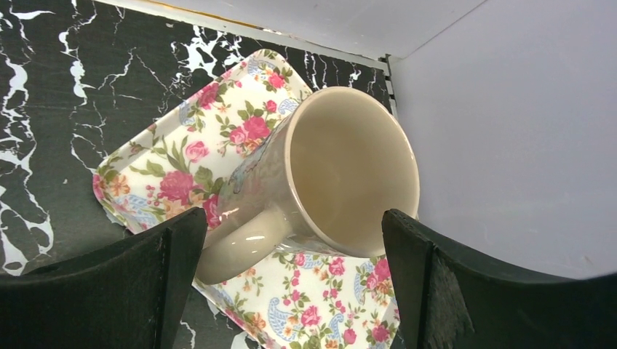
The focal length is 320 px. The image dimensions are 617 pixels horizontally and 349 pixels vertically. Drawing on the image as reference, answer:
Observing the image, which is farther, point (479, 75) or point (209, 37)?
point (479, 75)

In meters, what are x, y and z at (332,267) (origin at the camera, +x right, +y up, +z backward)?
(0.023, -0.088, -0.309)

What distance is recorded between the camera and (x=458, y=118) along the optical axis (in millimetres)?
402

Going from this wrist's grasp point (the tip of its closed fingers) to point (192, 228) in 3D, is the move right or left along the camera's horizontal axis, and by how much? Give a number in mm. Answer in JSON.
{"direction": "left", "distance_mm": 41}

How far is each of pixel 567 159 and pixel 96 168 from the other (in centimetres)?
41.9

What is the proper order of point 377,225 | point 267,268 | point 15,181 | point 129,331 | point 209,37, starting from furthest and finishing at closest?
point 209,37 → point 267,268 → point 15,181 → point 377,225 → point 129,331

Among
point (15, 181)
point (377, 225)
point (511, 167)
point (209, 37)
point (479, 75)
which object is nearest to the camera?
point (377, 225)

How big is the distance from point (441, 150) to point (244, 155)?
10.77 inches

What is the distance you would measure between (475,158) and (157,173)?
0.351 metres

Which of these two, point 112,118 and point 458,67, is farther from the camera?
point 458,67

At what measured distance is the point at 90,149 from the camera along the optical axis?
22.3cm

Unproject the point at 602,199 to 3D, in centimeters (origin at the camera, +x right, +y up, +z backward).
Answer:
(27.4, -2.0, -29.1)

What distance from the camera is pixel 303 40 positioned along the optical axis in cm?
37.8

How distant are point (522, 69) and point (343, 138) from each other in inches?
10.95

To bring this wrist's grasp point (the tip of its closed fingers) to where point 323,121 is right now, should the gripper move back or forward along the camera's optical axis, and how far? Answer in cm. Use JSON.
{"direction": "forward", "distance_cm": 3.0}

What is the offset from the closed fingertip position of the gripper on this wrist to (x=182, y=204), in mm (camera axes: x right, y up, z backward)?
(-91, -3, -98)

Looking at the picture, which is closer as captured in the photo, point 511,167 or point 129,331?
point 129,331

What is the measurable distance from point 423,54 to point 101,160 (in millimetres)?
412

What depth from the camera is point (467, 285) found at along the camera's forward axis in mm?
71

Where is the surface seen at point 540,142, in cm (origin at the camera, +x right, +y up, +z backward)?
(24.4, 3.7, -32.9)

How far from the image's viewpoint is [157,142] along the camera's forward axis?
24.6cm

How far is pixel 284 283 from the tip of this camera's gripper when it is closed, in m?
0.150

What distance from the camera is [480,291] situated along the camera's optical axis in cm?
6.6

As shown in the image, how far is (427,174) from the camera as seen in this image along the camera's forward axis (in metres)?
0.437

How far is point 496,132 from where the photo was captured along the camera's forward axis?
365 millimetres

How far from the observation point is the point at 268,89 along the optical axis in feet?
1.043

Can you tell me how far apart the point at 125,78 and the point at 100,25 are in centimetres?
4.6
